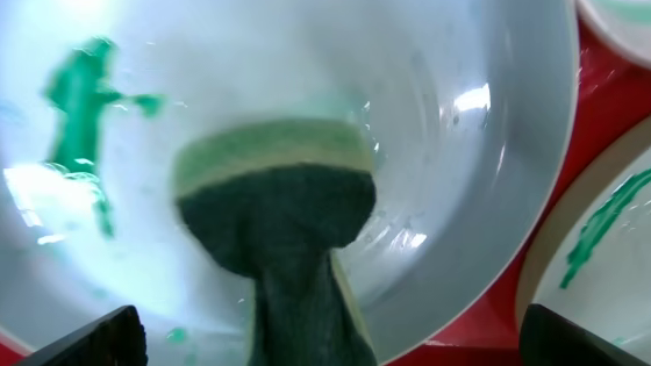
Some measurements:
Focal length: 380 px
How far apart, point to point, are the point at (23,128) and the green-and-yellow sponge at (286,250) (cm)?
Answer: 8.0 centimetres
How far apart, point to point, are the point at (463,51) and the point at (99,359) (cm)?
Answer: 12.8 centimetres
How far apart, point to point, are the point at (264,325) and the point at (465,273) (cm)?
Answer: 7.9 centimetres
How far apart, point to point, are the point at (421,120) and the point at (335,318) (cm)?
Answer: 7.2 centimetres
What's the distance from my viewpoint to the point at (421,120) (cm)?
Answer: 12.9 centimetres
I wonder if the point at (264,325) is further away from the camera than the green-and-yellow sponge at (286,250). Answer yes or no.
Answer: yes
